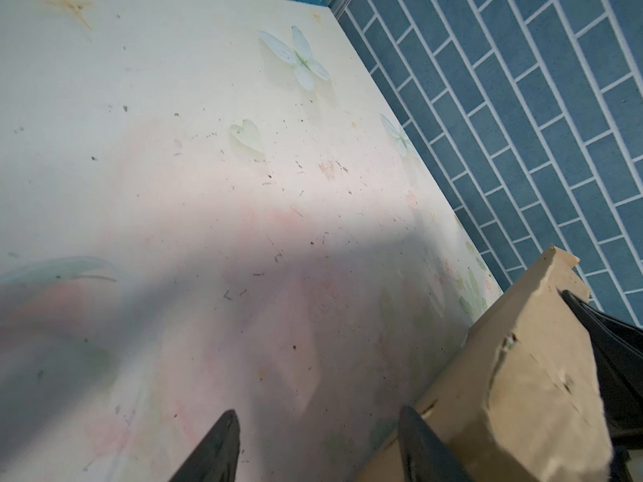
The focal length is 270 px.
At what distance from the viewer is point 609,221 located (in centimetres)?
53.0

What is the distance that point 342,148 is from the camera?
0.37 meters

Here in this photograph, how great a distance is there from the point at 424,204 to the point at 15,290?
19.78 inches

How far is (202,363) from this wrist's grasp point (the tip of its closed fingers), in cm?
9.9

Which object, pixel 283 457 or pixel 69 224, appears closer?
pixel 69 224

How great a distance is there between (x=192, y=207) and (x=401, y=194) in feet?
1.09

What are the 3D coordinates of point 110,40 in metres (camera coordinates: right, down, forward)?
(-0.153, -0.135, 0.205)

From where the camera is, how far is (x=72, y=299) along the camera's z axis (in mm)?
132

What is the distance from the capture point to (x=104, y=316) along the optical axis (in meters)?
0.14

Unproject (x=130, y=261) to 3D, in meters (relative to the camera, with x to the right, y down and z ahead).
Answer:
(-0.112, 0.012, 0.156)

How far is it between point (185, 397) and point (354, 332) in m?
0.15

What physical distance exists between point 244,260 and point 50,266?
106 millimetres

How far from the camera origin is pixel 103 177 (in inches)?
6.50

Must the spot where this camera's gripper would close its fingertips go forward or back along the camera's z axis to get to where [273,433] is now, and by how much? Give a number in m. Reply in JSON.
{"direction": "forward", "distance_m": 0.079}

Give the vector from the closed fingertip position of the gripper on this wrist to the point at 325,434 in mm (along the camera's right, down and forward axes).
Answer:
(6, 78, 103)

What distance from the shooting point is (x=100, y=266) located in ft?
0.48

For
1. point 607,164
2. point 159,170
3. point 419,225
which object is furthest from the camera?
point 607,164

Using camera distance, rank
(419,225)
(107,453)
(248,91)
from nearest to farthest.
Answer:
1. (107,453)
2. (248,91)
3. (419,225)

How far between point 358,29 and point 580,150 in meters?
0.47

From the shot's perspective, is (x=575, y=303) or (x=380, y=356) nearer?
(x=575, y=303)

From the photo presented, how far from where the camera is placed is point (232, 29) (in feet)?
1.02

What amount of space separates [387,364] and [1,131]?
0.32 m

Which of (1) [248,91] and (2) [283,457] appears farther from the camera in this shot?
(1) [248,91]

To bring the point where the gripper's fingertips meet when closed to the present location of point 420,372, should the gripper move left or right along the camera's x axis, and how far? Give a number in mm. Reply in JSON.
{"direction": "right", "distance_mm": 115}

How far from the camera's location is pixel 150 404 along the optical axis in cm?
13.5

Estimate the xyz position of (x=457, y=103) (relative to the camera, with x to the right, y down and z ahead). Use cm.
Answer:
(27.0, -25.3, 56.7)

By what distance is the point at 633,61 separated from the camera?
1.441ft
